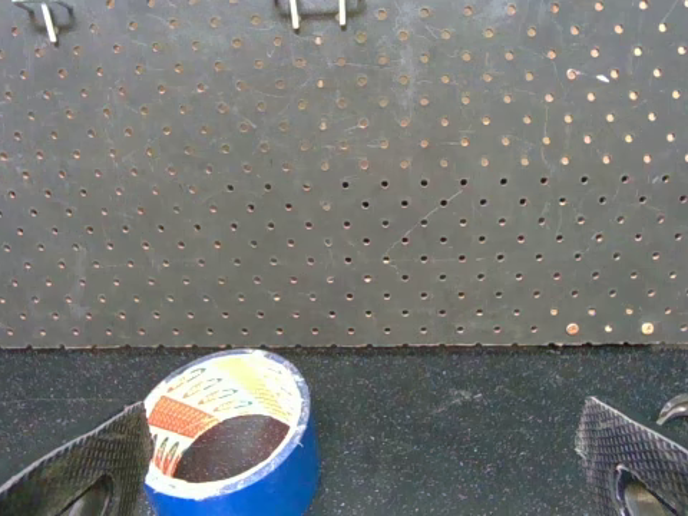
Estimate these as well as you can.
Relative to the tape roll seen at column 228, row 436, is the gripper on the right? True or false?
true
Will moving the gripper forward by 6 cm overshoot the tape roll seen at column 228, row 436 at the fingertips? True or false?
false
